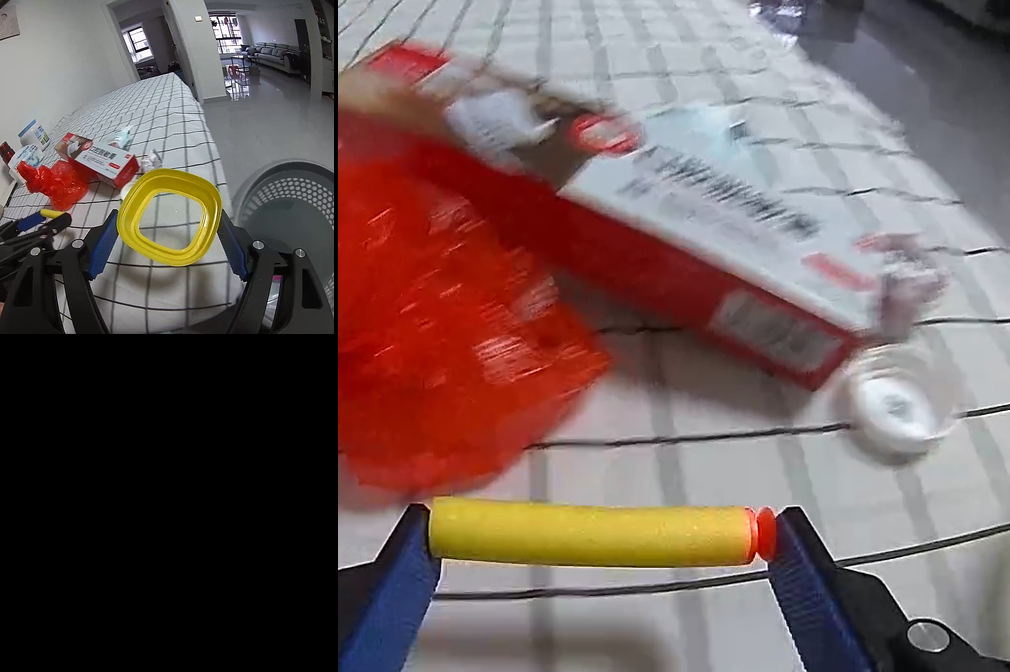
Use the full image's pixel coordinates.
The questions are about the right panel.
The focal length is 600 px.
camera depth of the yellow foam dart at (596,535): 11.1 centimeters
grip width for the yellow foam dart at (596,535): 1.2 centimeters
